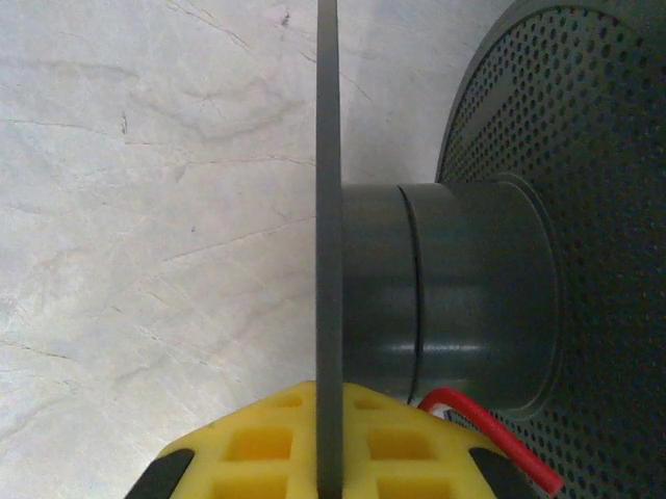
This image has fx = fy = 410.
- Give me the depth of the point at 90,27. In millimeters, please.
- 233 millimeters.
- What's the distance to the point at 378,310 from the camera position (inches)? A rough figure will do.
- 4 inches.
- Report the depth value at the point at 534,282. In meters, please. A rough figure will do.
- 0.11 meters.
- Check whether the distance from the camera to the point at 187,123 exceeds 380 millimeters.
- No.
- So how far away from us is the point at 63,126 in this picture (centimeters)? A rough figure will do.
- 23 centimeters.
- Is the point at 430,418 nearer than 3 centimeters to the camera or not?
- No.
